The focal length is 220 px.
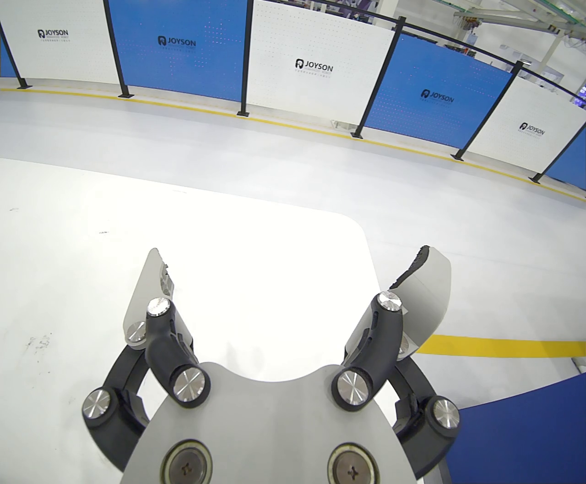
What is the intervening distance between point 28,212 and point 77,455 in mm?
370

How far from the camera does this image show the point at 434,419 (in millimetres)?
64

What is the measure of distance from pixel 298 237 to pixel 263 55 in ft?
8.171

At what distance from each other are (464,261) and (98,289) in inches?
75.22

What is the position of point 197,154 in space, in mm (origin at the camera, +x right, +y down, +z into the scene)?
(-650, -705, 1795)

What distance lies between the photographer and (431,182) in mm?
2079

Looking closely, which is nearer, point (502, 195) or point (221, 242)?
point (221, 242)

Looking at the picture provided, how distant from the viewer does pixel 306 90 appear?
2.260 metres

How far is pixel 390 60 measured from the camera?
201.7 cm

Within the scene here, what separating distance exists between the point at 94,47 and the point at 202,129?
1539mm

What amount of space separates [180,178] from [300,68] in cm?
169.2

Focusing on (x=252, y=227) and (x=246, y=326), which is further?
(x=252, y=227)

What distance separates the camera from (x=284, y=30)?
191.7 centimetres

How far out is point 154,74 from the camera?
2.309 metres

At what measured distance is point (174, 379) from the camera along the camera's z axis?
62mm

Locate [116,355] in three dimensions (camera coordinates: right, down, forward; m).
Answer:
(-0.170, 0.122, 0.236)

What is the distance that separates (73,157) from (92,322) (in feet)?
6.356

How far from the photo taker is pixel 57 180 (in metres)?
0.406

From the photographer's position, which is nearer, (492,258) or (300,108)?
(492,258)

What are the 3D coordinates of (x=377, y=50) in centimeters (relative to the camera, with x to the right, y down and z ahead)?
(98.2, -184.0, 196.4)

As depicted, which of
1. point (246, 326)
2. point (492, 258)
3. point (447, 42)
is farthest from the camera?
point (447, 42)

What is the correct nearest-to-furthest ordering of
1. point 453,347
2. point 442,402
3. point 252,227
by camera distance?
point 442,402 < point 252,227 < point 453,347

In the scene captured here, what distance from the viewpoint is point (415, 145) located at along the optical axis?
8.461ft
